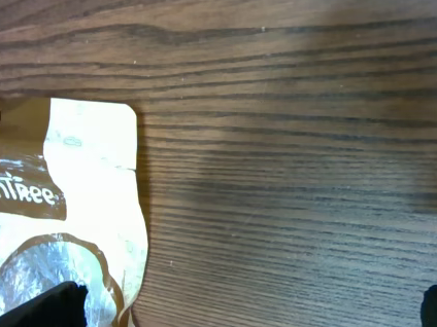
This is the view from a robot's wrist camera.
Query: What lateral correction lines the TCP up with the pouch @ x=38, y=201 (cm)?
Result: Just about 11.5 centimetres left.
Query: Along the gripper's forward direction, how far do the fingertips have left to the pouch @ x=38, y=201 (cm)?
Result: About 7.7 centimetres along the axis.
